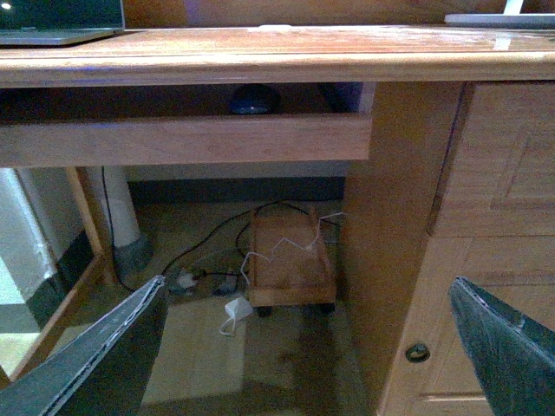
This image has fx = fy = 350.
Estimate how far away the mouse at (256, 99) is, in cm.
38.6
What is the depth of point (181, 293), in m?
1.22
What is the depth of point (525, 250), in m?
0.47
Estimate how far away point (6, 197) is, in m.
0.88
